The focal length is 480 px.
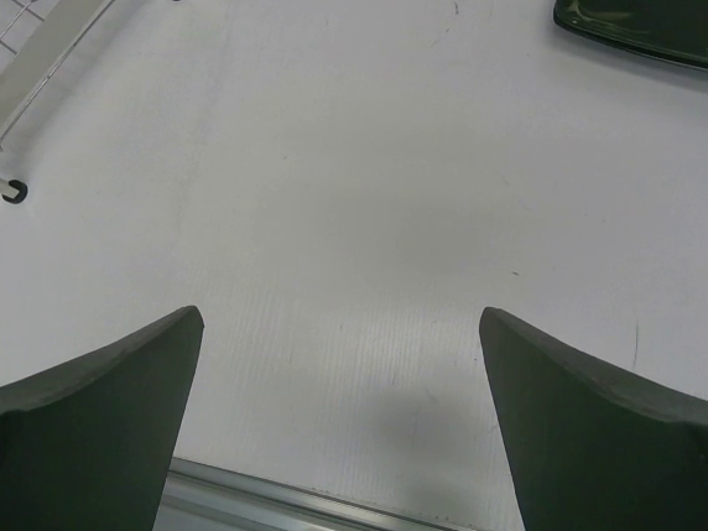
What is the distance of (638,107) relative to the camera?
0.377 metres

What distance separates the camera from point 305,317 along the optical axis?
38.3 cm

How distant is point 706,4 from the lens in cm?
36.9

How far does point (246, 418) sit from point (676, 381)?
0.308m

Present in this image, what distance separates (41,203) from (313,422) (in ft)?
1.101

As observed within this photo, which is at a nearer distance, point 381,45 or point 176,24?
point 381,45

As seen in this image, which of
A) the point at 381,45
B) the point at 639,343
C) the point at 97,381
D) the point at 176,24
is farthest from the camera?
the point at 176,24

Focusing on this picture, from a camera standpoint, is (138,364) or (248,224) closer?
(138,364)

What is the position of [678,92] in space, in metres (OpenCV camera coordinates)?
(0.250, -0.133, 0.374)

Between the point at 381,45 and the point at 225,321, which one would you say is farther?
the point at 381,45

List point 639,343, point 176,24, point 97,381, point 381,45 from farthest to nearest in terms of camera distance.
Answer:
point 176,24, point 381,45, point 639,343, point 97,381

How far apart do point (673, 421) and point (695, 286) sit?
13.33 inches

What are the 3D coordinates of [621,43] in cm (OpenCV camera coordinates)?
(20.0, -16.6, 36.2)

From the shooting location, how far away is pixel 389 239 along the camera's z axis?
0.386m

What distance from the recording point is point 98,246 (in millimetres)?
431

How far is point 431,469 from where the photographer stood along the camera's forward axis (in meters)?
0.343

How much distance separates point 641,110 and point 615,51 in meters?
0.056

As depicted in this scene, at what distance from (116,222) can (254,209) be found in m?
0.133

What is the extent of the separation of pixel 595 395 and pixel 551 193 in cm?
31.9

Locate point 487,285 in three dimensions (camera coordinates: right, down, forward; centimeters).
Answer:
(10.0, 1.5, 36.5)

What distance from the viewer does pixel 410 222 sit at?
1.269 feet

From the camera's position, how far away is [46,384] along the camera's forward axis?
0.279 ft

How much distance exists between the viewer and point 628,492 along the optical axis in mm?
74
